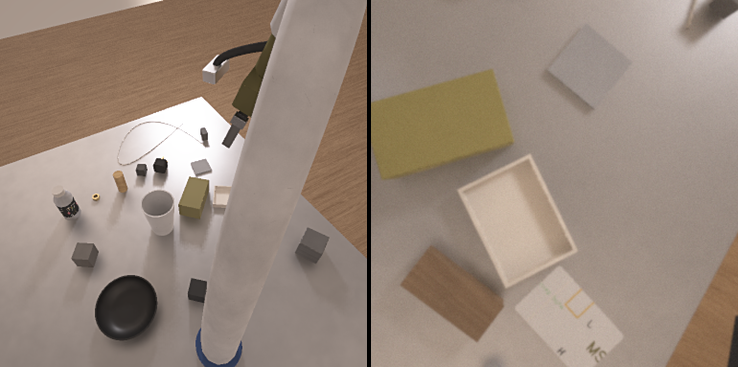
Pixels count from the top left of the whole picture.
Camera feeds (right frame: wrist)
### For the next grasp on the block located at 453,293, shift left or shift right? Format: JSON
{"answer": "left"}

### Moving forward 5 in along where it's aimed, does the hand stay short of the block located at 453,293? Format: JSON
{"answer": true}

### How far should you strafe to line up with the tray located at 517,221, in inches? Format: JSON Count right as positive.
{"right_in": -0.6}

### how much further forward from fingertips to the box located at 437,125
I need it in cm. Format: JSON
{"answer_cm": 21.2}

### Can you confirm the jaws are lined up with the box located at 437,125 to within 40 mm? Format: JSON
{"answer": false}

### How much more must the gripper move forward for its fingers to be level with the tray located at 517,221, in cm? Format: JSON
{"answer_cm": 23.2}

